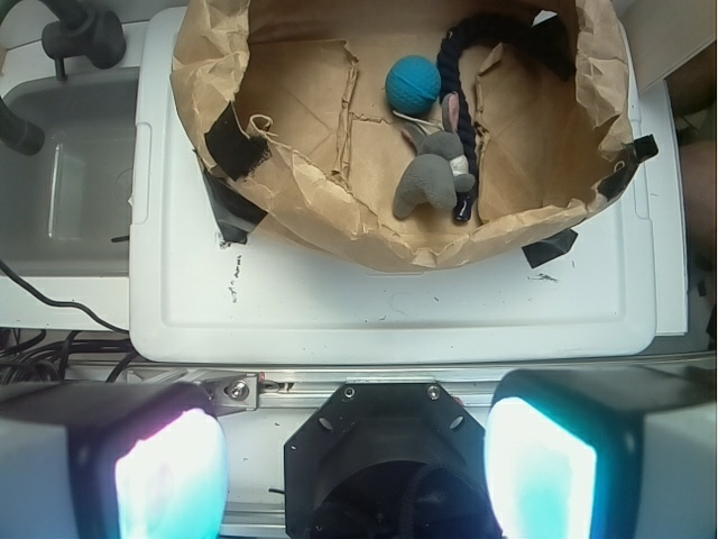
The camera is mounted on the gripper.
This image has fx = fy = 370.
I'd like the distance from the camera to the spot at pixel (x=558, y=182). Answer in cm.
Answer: approximately 26.1 cm
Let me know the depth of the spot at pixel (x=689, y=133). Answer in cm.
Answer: approximately 28.5 cm
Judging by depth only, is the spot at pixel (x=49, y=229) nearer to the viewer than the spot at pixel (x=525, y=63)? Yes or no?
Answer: no
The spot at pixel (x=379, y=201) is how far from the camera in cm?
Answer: approximately 28.4 cm
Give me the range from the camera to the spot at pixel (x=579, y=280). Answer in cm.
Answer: approximately 28.0 cm
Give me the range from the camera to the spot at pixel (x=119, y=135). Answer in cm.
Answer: approximately 36.6 cm
